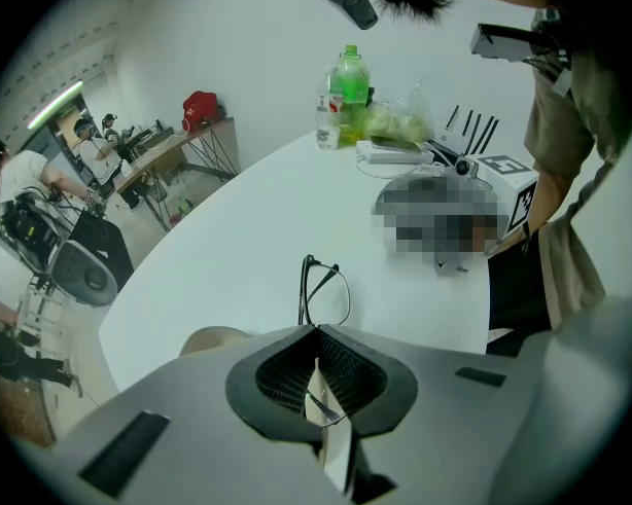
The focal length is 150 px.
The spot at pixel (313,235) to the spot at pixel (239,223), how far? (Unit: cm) 13.5 cm.
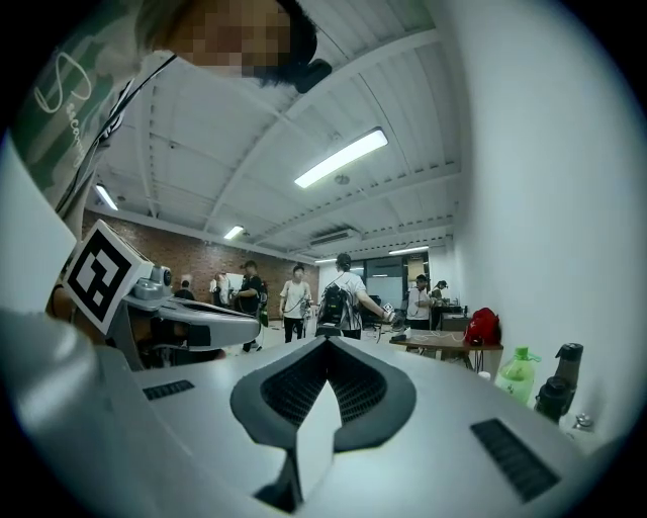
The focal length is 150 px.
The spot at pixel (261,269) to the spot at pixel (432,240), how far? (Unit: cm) 545.8 cm.
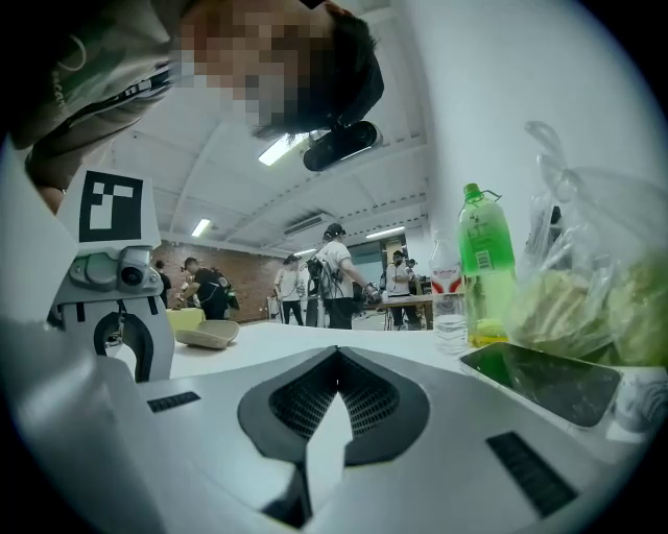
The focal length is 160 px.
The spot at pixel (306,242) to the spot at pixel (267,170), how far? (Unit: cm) 279.8 cm.
